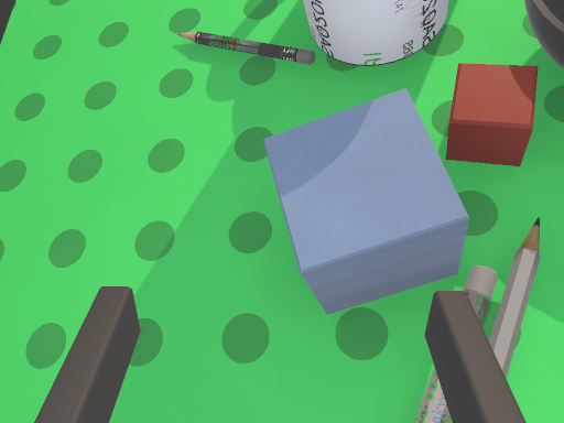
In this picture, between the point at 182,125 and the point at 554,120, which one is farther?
the point at 182,125

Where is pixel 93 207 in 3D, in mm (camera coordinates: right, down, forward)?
(-101, -2, 268)

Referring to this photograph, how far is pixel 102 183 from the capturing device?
273 millimetres

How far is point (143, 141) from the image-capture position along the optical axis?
27.9 centimetres

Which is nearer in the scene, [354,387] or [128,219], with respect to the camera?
[354,387]

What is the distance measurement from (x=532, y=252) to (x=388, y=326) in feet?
0.207

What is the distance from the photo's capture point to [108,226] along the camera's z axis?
26.0 cm

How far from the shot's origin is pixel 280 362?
0.682 ft

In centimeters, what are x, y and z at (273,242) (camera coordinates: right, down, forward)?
(-0.4, 1.5, 23.3)

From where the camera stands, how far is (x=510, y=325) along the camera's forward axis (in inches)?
7.28

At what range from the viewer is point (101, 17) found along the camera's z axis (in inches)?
13.25

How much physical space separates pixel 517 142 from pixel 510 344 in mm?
80

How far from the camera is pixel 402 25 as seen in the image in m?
0.236

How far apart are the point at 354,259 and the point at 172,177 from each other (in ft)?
0.436

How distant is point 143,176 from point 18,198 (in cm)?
7.8

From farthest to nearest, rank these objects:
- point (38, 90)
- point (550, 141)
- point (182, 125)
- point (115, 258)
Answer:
point (38, 90), point (182, 125), point (115, 258), point (550, 141)

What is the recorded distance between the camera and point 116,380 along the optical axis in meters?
0.126

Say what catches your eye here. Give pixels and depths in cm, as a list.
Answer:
- pencil [480,300]: 19.0 cm
- block [367,203]: 16.7 cm
- cube [491,114]: 19.9 cm
